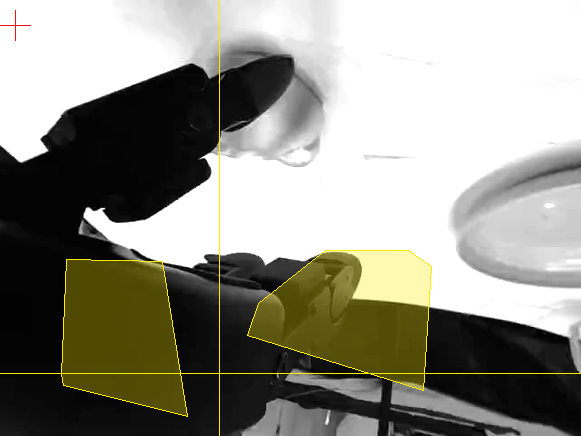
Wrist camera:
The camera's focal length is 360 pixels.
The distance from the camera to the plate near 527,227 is three hundred twenty-four millimetres.
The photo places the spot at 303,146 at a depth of two hundred fifty-two millimetres.
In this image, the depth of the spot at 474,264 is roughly three hundred sixty-five millimetres.
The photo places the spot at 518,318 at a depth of five hundred twenty-eight millimetres.
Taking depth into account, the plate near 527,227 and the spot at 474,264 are sixty-four millimetres apart.
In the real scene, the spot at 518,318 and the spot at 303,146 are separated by four hundred seventy-five millimetres, point to point.
